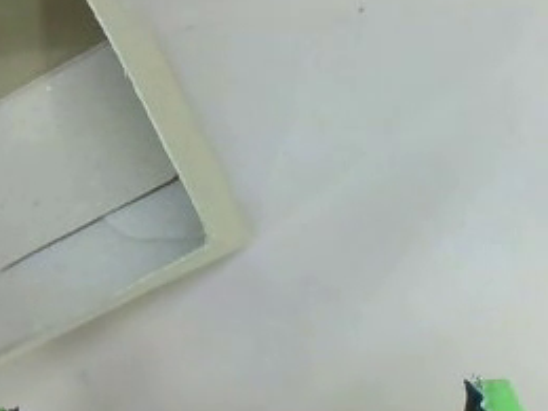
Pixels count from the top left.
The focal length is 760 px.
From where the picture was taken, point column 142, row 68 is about 0.23m away.
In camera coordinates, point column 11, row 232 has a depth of 0.25m.
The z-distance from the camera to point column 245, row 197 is 0.24m.
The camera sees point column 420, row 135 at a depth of 0.24m.
